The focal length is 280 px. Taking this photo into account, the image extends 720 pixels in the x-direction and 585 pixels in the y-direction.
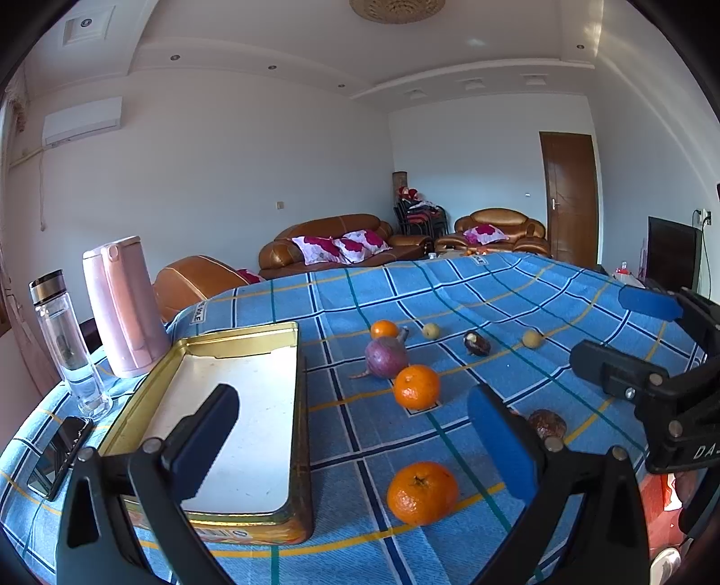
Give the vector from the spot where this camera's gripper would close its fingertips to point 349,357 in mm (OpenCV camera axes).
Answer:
(-3, 33, 238)

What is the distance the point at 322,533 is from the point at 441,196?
464.9cm

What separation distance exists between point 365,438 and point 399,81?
167.92 inches

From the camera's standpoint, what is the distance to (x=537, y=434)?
0.067 m

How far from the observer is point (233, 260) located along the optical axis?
255.2 cm

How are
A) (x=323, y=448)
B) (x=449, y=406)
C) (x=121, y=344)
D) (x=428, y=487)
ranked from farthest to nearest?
(x=121, y=344) → (x=449, y=406) → (x=323, y=448) → (x=428, y=487)

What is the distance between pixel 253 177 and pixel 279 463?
9.723 feet

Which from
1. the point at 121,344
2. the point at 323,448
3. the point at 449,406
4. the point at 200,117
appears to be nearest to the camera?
the point at 323,448

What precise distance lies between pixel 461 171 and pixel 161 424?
15.128 feet

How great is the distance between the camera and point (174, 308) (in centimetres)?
143.1

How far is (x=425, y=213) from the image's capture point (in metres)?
3.802

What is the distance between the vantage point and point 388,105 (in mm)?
3711

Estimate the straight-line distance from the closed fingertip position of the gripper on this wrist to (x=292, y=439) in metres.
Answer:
0.084

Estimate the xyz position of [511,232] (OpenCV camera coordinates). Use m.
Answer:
(2.135, -1.008, 3.141)

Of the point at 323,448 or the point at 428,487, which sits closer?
the point at 428,487

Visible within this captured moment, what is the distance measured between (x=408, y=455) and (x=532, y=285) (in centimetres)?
46.4

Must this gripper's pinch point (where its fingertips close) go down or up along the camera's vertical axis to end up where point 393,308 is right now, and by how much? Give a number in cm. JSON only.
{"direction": "up", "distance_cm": 3.3}

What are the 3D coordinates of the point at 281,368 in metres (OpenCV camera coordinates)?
(-0.093, 0.080, 0.349)

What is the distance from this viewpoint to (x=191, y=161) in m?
1.989

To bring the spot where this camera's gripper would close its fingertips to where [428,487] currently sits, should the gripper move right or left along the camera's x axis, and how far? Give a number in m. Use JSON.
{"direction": "right", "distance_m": 0.047}

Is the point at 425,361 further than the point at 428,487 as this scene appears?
Yes

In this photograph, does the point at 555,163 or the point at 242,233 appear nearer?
the point at 242,233

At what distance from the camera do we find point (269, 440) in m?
0.228

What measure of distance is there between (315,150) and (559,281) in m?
3.415

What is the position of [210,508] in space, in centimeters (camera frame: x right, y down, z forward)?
(-11.0, 15.7, 15.0)

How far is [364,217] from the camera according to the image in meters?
3.565

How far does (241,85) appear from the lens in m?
2.106
